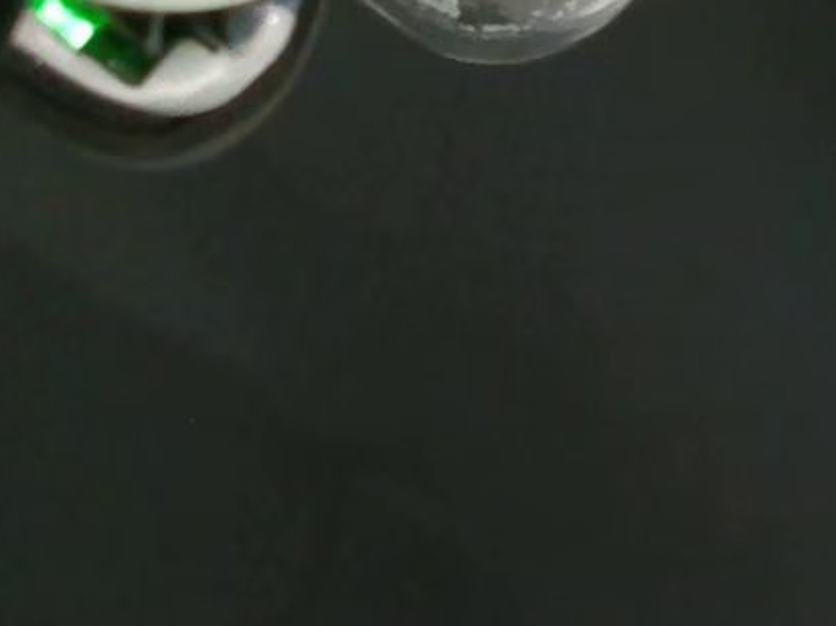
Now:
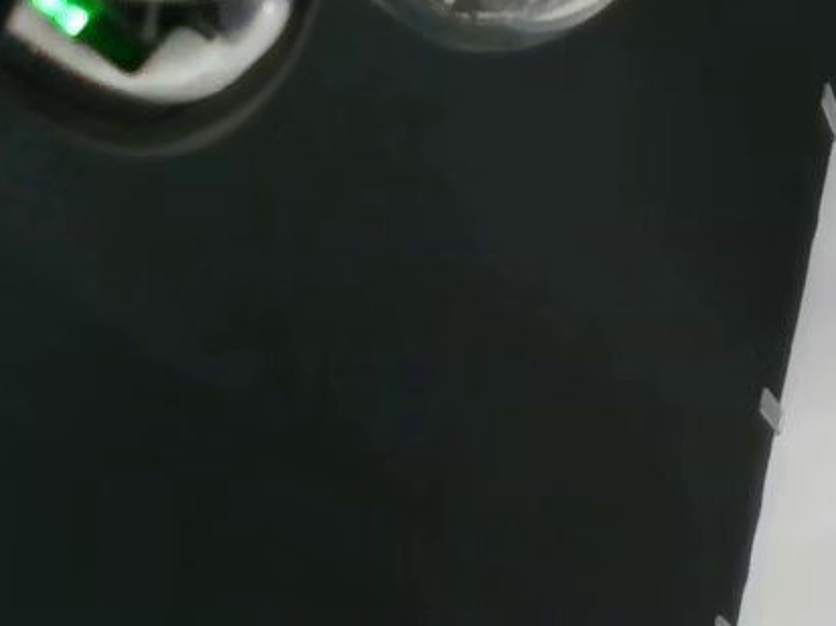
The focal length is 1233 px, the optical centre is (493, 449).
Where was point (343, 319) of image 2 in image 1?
[459, 351]
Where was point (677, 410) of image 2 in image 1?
[825, 419]
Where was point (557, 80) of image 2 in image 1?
[665, 91]
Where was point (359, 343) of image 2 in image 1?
[478, 374]
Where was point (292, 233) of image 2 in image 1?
[400, 270]
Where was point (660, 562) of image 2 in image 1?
[822, 580]
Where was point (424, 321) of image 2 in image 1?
[544, 347]
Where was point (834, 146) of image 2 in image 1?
out of view
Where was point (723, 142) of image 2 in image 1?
out of view
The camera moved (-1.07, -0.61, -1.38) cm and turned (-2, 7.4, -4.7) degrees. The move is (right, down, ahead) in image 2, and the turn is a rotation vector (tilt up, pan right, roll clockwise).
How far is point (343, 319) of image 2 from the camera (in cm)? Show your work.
In image 1: (459, 351)
Lens distortion: small
With the camera's turn undone = (459, 351) rotated by (2, -7.4, 4.7) degrees = (308, 297)
Shift in x = 308 - 343 = -35 px
Pixels from centre = 308 - 493 = -185 px
Depth = (focal length × move right - pixels from centre × move ahead) / shift = (1233 × (-1.07) - (-185) × (-1.38)) / (-35) = (-1319.31 - 255.3) / (-35) = -1574.61 / (-35) = 45.0 cm
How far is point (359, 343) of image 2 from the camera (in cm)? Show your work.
In image 1: (478, 374)
Lens distortion: small
With the camera's turn undone = (478, 374) rotated by (2, -7.4, 4.7) degrees = (326, 322)
Shift in x = 326 - 359 = -33 px
Pixels from centre = 326 - 493 = -167 px
Depth = (focal length × move right - pixels from centre × move ahead) / shift = (1233 × (-1.07) - (-167) × (-1.38)) / (-33) = (-1319.31 - 230.46) / (-33) = -1549.77 / (-33) = 47.0 cm
